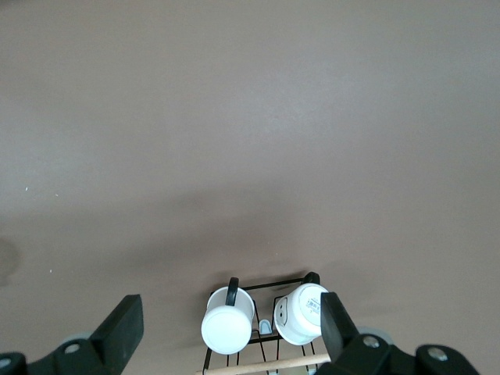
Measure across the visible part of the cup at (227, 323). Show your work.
True size ≈ 12.4 cm
Opposite edges: (220, 353), (238, 283)
Size in pixels = √((238 − 220)² + (353 − 283)²) = 72 px
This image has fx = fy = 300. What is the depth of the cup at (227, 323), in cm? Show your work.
Distance = focal length × true size ÷ size in pixels = 300 × 12.4 ÷ 72 = 51.7 cm
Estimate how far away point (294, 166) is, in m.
0.620
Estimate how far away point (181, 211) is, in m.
0.637
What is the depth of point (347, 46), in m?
0.583
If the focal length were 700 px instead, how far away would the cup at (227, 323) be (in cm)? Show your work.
Distance = focal length × true size ÷ size in pixels = 700 × 12.4 ÷ 72 = 120.6 cm
